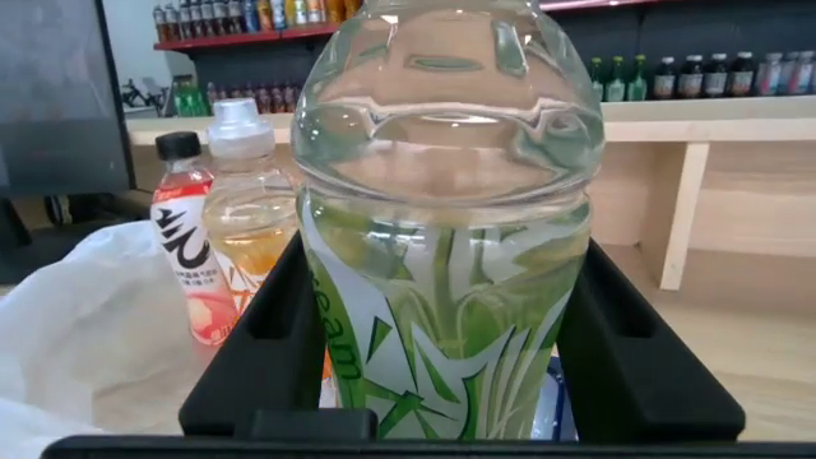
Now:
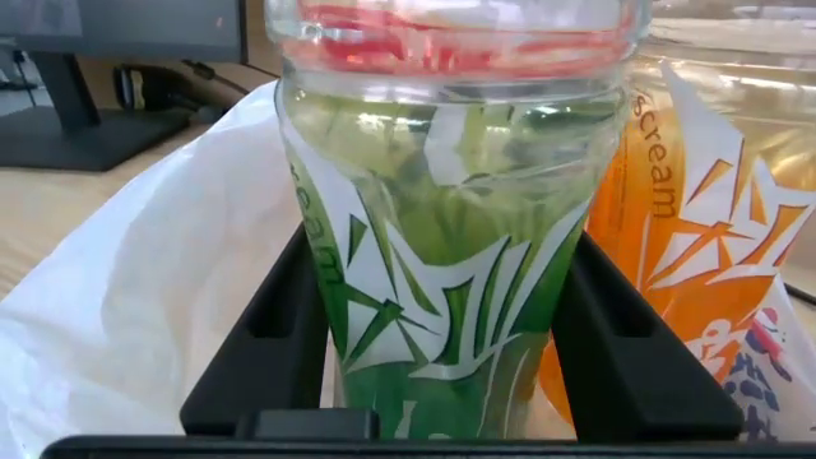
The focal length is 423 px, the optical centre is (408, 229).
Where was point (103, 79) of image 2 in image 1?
[35, 206]
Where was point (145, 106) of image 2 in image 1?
[73, 220]
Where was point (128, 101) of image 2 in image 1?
[58, 218]
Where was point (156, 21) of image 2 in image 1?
[64, 169]
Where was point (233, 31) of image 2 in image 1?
[121, 170]
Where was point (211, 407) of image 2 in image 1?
on the gripper
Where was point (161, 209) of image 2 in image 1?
[18, 312]
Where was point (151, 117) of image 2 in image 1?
[75, 231]
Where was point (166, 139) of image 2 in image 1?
hidden
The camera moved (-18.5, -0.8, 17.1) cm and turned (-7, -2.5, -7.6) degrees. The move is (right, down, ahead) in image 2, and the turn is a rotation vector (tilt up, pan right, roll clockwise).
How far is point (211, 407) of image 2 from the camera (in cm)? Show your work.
In image 1: it moves with the camera, so can't triangulate
Estimated depth ~ 6.7 cm
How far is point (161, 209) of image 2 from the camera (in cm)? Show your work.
In image 1: (18, 312)
Lens distortion: small
Without the rotation = (18, 312) rotated by (7, 2.5, 7.6) degrees = (50, 209)
Disparity in x = 50 - 161 = -111 px
Pixels from centre = 50 - 408 = -358 px
Depth = (focal length * move right - pixels from centre * move ahead) / disparity = (423 * (-18.5) - (-358) * 17.1) / (-111) = (-7825.5 - (-6121.8)) / (-111) = -1703.7 / (-111) = 15.3 cm
